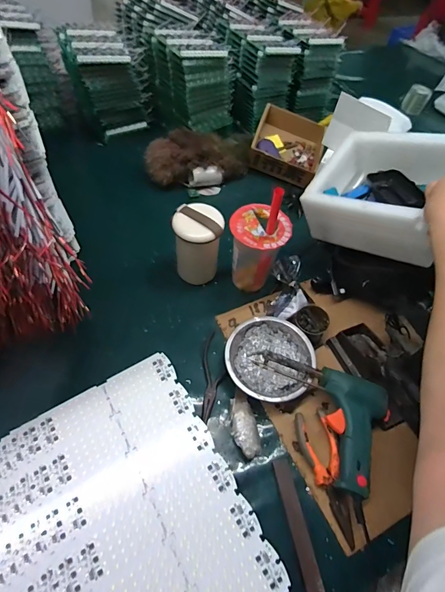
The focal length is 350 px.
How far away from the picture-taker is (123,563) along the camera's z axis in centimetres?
35.8

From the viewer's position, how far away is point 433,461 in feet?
0.893

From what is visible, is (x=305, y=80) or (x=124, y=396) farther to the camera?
(x=305, y=80)

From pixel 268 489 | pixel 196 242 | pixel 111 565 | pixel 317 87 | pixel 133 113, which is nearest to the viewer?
pixel 111 565

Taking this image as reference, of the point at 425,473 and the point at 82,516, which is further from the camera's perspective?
the point at 82,516

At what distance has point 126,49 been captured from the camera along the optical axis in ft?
2.239

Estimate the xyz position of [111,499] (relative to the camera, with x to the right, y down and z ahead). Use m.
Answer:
(-0.124, 0.229, 0.387)

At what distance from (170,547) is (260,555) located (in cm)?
9.5

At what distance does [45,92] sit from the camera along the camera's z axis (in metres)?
0.725

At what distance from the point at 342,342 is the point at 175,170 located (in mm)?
452

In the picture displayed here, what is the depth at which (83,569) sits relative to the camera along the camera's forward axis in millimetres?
354

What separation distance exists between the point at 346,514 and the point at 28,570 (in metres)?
0.356

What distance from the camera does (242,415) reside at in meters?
0.465

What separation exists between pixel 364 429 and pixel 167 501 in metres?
0.255

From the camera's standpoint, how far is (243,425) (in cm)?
45.7

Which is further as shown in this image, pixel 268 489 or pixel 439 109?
pixel 439 109

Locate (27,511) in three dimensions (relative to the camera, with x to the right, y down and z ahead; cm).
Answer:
(-21.6, 23.9, 38.2)

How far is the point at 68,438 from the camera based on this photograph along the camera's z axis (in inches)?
16.59

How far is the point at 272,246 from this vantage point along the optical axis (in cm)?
48.8

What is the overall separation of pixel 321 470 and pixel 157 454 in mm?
205

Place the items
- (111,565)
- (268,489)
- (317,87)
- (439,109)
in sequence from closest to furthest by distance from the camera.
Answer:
(111,565), (268,489), (317,87), (439,109)

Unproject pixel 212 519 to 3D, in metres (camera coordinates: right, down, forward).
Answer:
(-0.011, 0.246, 0.379)

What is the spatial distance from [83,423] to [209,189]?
1.711ft
